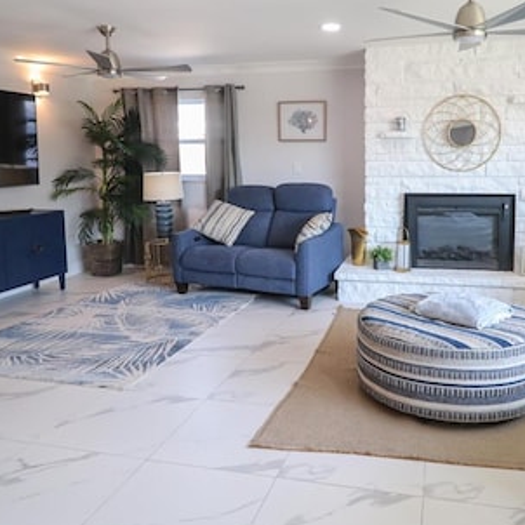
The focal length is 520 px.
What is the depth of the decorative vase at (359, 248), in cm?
484.4
